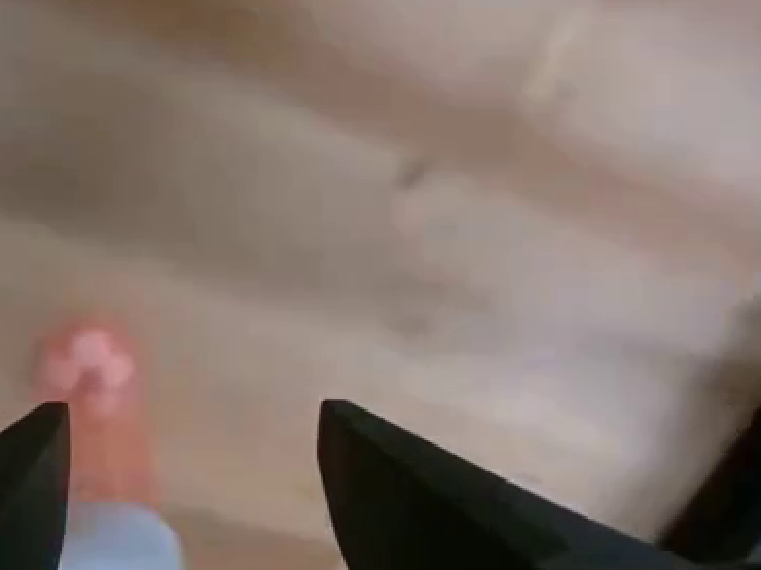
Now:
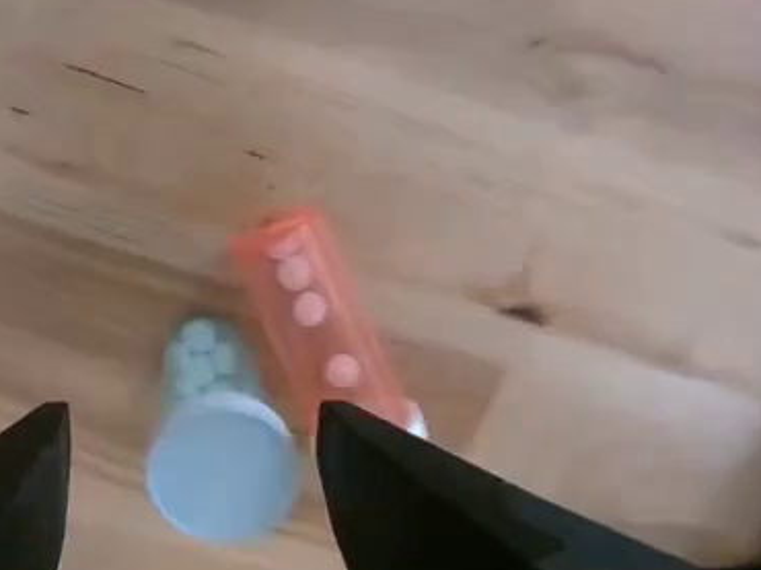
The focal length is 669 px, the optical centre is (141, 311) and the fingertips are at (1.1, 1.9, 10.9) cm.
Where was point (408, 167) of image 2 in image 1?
[252, 384]
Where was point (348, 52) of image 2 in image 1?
[202, 282]
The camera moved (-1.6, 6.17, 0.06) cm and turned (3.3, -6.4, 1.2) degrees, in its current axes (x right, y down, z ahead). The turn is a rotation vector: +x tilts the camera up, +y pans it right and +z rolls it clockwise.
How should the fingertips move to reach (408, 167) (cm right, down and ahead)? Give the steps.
Same point in image 1: (252, 384)
Lens distortion: small
Without the rotation = (252, 384) rotated by (-3.3, 6.4, -1.2) degrees = (334, 422)
Parallax in y = 422 - 167 = 255 px
Pixels from centre = 422 - 311 = 111 px
Depth = (focal length × move down - pixels from centre × move ahead) / parallax = (669 × 6.17 - 111 × 0.06) / 255 = (4127.73 - 6.66) / 255 = 4121.07 / 255 = 16.2 cm
Right of the camera = (x - centre x) × depth / focal length = (408 - 141) × 16.2 / 669 = 6.5 cm
Down from the camera = (y - centre y) × depth / focal length = (167 - 311) × 16.2 / 669 = -3.5 cm
Offset = (right, down, depth) - fingertips = (6.5, -3.5, 16.2) - (1.1, 1.9, 10.9) = (5.4, -5.4, 5.3) cm
If I closed now, would that point be between the fingertips? no
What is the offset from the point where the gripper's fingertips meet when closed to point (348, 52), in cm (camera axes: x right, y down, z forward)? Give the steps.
Same point in image 1: (202, 282)
Lens distortion: small
Without the rotation = (202, 282) rotated by (-3.3, 6.4, -1.2) degrees = (278, 318)
Parallax in y = 318 - 52 = 266 px
Pixels from centre = 318 - 311 = 7 px
Depth = (focal length × move down - pixels from centre × move ahead) / parallax = (669 × 6.17 - 7 × 0.06) / 266 = (4127.73 - 0.42) / 266 = 4127.31 / 266 = 15.5 cm
Right of the camera = (x - centre x) × depth / focal length = (348 - 141) × 15.5 / 669 = 4.8 cm
Down from the camera = (y - centre y) × depth / focal length = (52 - 311) × 15.5 / 669 = -6.0 cm
Offset = (right, down, depth) - fingertips = (4.8, -6.0, 15.5) - (1.1, 1.9, 10.9) = (3.7, -7.9, 4.6) cm
If I closed now, would that point be between the fingertips? no
